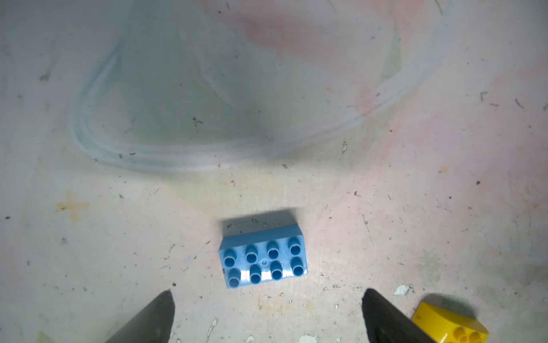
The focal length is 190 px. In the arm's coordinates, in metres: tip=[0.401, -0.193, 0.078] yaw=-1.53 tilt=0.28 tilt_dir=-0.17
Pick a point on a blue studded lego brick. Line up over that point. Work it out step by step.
Blue studded lego brick: pixel (244, 272)
Where the gripper would land: (264, 241)
Gap right in the picture: about -0.015 m
Gap up in the picture: about -0.023 m
Picture right, in the arm's axes = (cos(yaw), sin(yaw)) = (cos(-1.53), sin(-1.53)) = (0.041, -0.999)
Picture up, in the arm's axes = (-sin(yaw), cos(yaw)) = (0.999, 0.041)
Move = gap right * picture right + gap up * picture up = -0.015 * (0.041, -0.999) + (-0.023) * (0.999, 0.041) = (-0.024, 0.014) m
Target = tip + move = (0.401, -0.193) + (-0.024, 0.014) = (0.377, -0.179) m
Length of the move = sqrt((-0.024)^2 + 0.014^2) = 0.028 m
Already lined up (within 0.02 m)? 0.028 >= 0.02, so no
